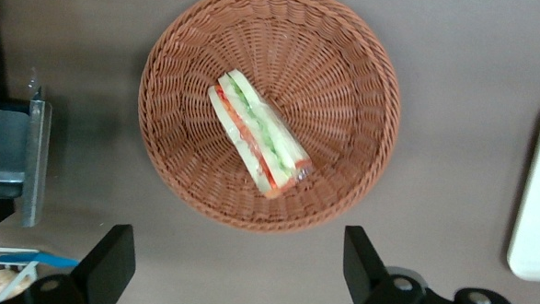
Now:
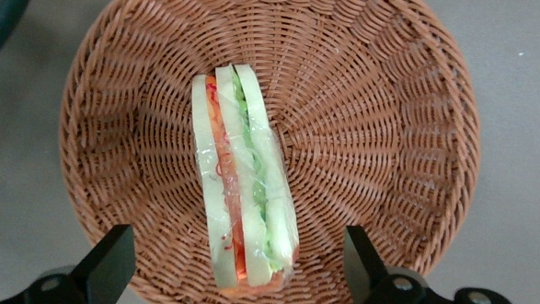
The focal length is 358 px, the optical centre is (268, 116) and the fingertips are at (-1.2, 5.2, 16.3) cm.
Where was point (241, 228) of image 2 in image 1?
[264, 161]
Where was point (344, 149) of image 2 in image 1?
[316, 95]
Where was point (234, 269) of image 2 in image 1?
[268, 183]
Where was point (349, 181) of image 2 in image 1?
[327, 113]
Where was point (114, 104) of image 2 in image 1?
[169, 124]
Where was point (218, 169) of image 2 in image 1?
[241, 136]
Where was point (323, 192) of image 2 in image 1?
[314, 125]
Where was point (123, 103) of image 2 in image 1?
[174, 121]
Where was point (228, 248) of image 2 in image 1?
[261, 173]
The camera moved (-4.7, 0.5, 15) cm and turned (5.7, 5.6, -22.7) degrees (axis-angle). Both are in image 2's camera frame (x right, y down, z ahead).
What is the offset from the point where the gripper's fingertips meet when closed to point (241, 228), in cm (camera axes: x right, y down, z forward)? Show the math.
In image 1: (264, 161)
Lens distortion: small
Without the rotation = (264, 161) rotated by (-5.7, -5.6, 22.7) degrees = (205, 185)
Parallax in y = 185 - 228 = -43 px
Pixels from centre = 185 - 116 = 69 px
Depth = (focal length × move down - pixels from centre × move ahead) / parallax = (358 × 0.5 - 69 × 15) / (-43) = (179 - 1035) / (-43) = -856 / (-43) = 19.9 cm
Right of the camera = (x - centre x) × depth / focal length = (241 - 268) × 19.9 / 358 = -1.5 cm
Down from the camera = (y - centre y) × depth / focal length = (228 - 116) × 19.9 / 358 = 6.2 cm
From the fingertips = (right, down, depth) - fingertips = (-1.5, 6.2, 19.9) - (-1.2, 5.2, 16.3) = (-0.3, 1.0, 3.6) cm
Between the fingers? no
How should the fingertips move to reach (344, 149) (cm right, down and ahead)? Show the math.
In image 1: (316, 95)
Lens distortion: small
Without the rotation = (316, 95) rotated by (-5.7, -5.6, 22.7) degrees = (279, 143)
Parallax in x = 279 - 344 = -65 px
Pixels from centre = 279 - 268 = 11 px
Depth = (focal length × move right - pixels from centre × move ahead) / parallax = (358 × (-4.7) - 11 × 15) / (-65) = (-1682.6 - 165) / (-65) = -1847.6 / (-65) = 28.4 cm
Right of the camera = (x - centre x) × depth / focal length = (344 - 268) × 28.4 / 358 = 6.0 cm
Down from the camera = (y - centre y) × depth / focal length = (149 - 116) × 28.4 / 358 = 2.6 cm
From the fingertips = (right, down, depth) - fingertips = (6.0, 2.6, 28.4) - (-1.2, 5.2, 16.3) = (7.2, -2.6, 12.1) cm
Between the fingers? no
